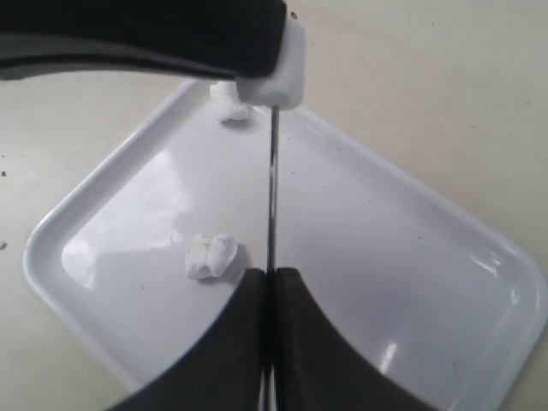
In this image, the depth of the spot at column 190, row 187 is roughly 272 mm.
The camera sees the spot at column 413, row 315 at a depth of 237 mm.
From the viewpoint of this photo, the spot at column 499, row 151 is 275 mm away.
From where the picture was taken, the spot at column 524, row 181 is about 266 mm away.
The distance between the camera and the spot at column 535, row 80 comes out to 293 mm.
